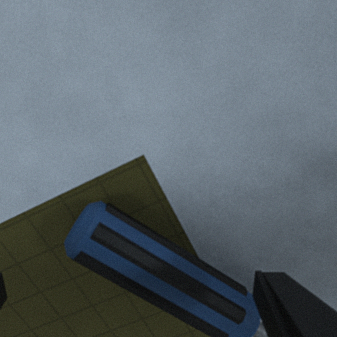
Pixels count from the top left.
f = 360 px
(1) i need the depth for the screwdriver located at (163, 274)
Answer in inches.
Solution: It's 4.6 inches away.
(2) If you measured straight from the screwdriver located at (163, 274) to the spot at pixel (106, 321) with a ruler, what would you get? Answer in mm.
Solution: Roughly 54 millimeters in a straight line.
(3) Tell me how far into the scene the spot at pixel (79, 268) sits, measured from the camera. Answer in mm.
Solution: Depth: 141 millimeters.
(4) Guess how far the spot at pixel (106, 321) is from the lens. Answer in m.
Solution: It's roughly 0.151 meters from the lens.
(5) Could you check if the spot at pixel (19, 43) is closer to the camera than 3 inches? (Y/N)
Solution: N
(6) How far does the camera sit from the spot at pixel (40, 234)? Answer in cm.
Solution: About 13.5 centimeters from the camera.
